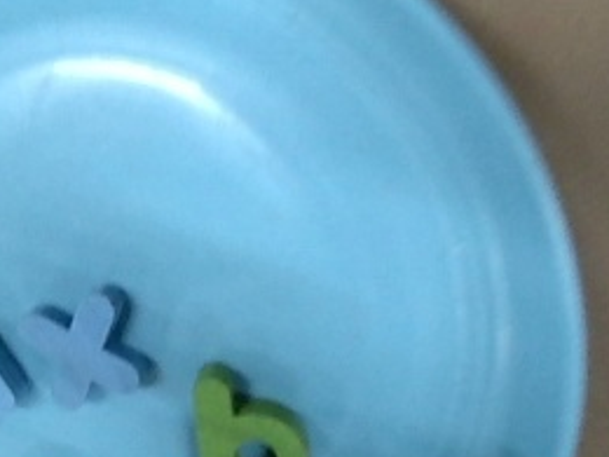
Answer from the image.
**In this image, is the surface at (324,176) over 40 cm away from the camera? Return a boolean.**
false

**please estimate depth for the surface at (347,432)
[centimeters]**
20.0

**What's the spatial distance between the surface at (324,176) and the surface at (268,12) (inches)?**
1.4

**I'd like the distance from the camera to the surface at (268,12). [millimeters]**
172

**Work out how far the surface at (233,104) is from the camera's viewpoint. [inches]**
7.3

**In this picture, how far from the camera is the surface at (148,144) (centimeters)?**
18.9

